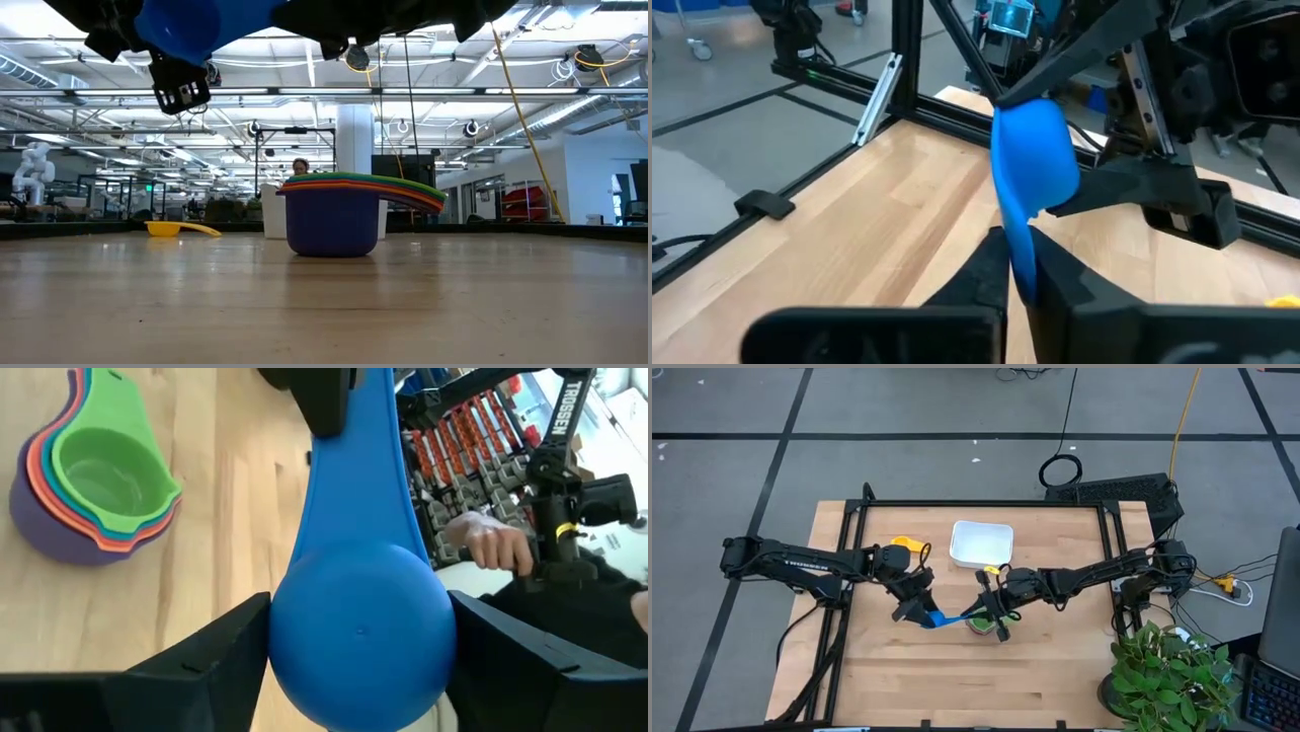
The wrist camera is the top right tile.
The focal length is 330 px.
Is the separation between the bowl at column 1034, row 151 and the camera under 10 centimeters?
No.

Check which of pixel column 1234, row 166 and pixel column 1189, row 24 is farther from the camera.
Pixel column 1234, row 166.

Identify the one closer to the camera: pixel column 868, row 53 or pixel column 1157, row 259.
Pixel column 1157, row 259.

